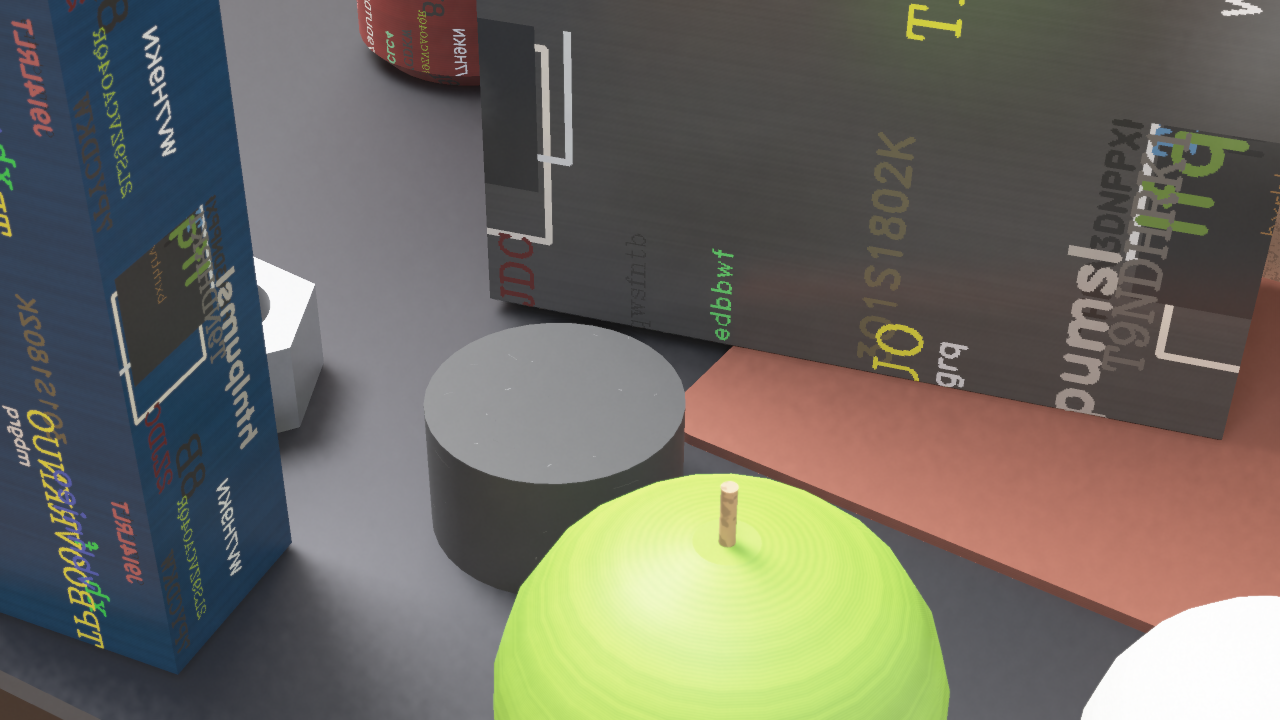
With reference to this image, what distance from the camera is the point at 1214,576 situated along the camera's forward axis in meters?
0.353

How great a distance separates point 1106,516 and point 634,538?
13.0 centimetres

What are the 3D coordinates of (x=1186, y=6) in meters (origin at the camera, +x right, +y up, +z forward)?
(0.096, 0.062, 0.335)

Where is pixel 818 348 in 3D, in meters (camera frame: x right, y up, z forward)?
(0.037, 0.002, 0.402)

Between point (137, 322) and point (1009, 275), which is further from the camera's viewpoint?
point (1009, 275)

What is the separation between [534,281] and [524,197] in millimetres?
21

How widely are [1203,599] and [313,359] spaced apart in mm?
183

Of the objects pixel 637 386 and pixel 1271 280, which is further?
pixel 1271 280

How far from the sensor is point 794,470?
37.7 centimetres

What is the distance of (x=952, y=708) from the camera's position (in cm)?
33.0

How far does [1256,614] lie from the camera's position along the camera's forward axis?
27.1 centimetres

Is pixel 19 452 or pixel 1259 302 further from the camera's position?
pixel 1259 302

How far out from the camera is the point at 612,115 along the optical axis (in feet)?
1.261

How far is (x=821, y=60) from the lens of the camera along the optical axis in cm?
36.3

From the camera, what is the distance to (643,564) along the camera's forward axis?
268 mm

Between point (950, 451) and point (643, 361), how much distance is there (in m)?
0.066

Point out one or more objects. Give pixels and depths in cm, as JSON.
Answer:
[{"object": "cylinder", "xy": [543, 440], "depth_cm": 34.4}]

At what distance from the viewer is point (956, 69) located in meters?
0.355
